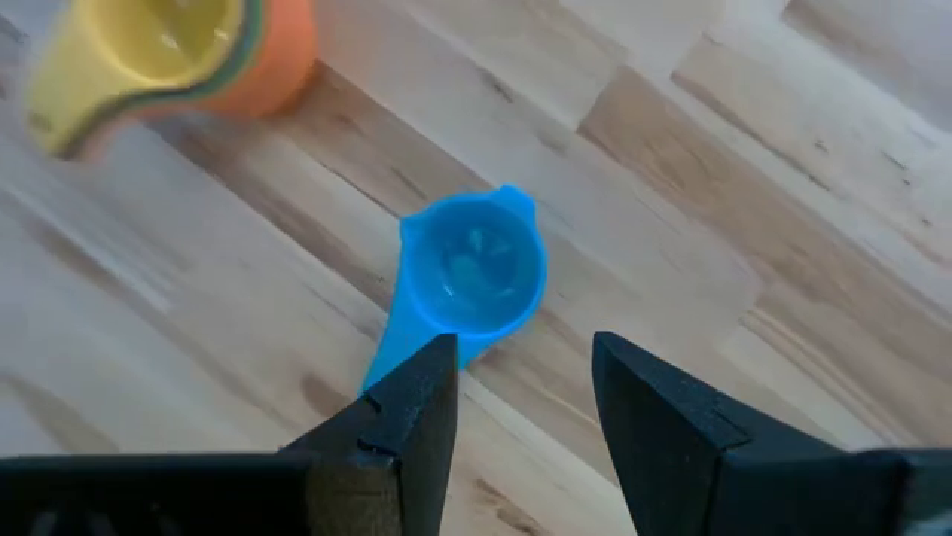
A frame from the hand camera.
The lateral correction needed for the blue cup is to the left.
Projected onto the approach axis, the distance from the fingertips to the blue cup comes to 5 inches.
